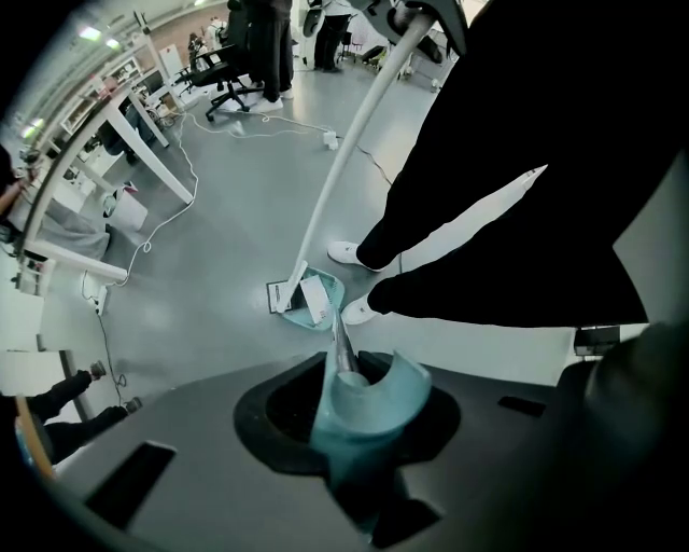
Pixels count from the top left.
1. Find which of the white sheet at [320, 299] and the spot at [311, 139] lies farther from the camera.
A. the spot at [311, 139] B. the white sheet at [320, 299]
A.
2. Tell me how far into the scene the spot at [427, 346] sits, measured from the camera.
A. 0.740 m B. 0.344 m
A.
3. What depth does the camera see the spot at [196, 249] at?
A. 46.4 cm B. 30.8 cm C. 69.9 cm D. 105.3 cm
C.
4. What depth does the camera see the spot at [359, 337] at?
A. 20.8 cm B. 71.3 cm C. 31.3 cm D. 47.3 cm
B.
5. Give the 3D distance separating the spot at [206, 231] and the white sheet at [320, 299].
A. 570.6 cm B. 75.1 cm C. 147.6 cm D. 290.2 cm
B.
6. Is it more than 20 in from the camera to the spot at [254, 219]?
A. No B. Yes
B.
